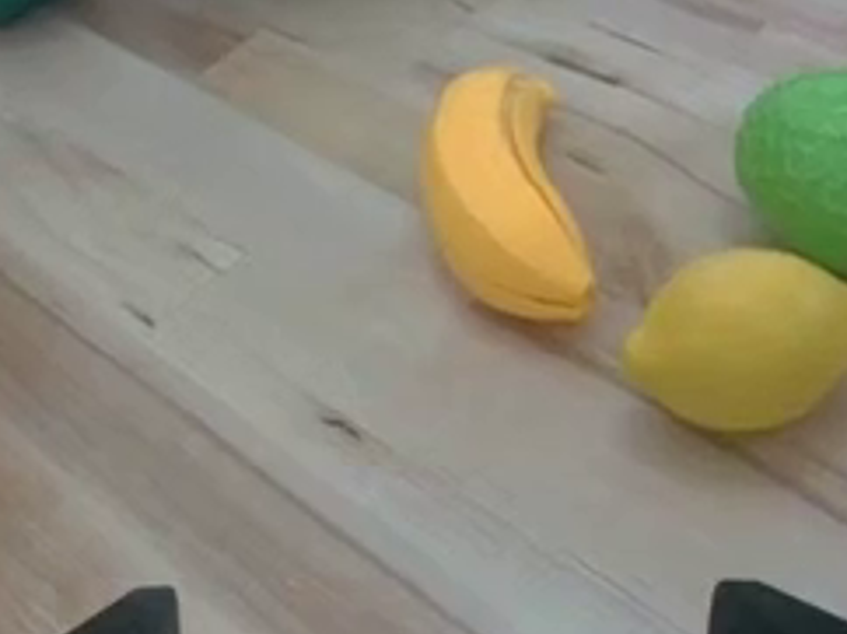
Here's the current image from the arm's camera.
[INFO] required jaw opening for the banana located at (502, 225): 35 mm
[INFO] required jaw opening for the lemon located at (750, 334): 43 mm
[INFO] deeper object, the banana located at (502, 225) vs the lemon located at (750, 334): the banana
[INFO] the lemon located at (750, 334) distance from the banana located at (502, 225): 72 mm
